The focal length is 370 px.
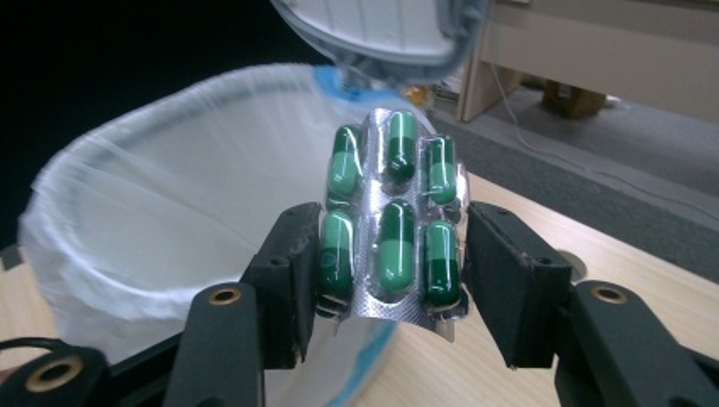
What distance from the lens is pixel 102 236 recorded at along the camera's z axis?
0.754ft

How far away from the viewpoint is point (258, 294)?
71 millimetres

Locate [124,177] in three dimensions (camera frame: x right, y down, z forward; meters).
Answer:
(-0.160, -0.018, 0.251)

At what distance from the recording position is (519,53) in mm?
1474

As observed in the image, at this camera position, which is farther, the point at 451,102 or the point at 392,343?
the point at 451,102

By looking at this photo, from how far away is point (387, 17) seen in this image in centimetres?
23.3

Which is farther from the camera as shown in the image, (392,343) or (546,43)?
(546,43)

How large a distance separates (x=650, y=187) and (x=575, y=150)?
0.317 meters

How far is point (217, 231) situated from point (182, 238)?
3.5cm

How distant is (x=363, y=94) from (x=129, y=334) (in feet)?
0.656

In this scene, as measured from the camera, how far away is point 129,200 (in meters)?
0.255

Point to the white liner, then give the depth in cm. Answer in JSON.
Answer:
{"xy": [204, 204], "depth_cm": 31.3}

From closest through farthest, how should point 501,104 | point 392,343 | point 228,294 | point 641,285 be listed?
1. point 228,294
2. point 392,343
3. point 641,285
4. point 501,104

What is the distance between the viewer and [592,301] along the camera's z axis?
0.064 meters

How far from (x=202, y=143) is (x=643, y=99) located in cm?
152.1

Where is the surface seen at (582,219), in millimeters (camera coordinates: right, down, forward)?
(822, 61, 1348)

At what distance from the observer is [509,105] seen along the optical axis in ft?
6.301

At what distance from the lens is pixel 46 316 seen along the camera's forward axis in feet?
1.378
